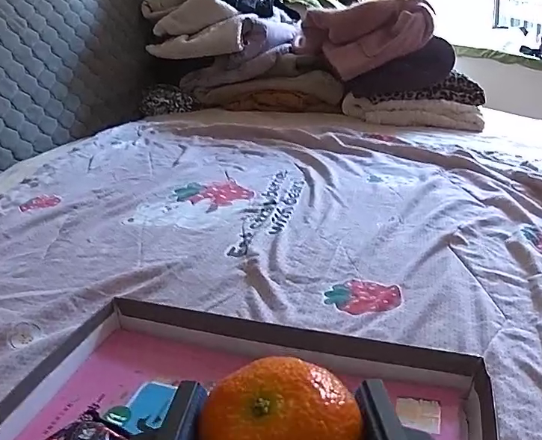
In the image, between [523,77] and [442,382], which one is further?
[523,77]

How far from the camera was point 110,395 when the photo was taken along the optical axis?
0.998 feet

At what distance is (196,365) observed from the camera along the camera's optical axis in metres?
0.336

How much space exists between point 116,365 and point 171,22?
1.191 m

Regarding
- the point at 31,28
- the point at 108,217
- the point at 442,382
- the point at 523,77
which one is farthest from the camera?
the point at 523,77

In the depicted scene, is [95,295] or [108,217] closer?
[95,295]

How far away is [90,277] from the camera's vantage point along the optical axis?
45.6 cm

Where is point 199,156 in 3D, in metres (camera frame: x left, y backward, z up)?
(0.128, -0.809, 0.114)

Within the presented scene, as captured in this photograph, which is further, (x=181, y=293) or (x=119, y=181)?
(x=119, y=181)

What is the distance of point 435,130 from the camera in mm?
1124

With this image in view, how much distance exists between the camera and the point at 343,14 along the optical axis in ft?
3.796

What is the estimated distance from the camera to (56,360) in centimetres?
30.8

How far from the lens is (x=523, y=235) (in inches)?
20.07

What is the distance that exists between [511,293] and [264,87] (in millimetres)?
1014

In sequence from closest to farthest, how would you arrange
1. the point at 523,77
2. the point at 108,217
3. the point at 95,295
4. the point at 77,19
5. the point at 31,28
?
the point at 95,295
the point at 108,217
the point at 31,28
the point at 77,19
the point at 523,77

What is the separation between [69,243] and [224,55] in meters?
0.905

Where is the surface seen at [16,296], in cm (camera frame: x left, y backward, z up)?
(26.5, -42.0, -7.2)

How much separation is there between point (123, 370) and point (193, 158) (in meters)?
0.518

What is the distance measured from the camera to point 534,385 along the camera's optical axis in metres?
0.300

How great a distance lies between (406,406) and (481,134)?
1014mm

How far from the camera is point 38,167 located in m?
0.795

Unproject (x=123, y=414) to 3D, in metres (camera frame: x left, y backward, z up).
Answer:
(0.104, -0.288, -0.133)

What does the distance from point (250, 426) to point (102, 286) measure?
371 mm
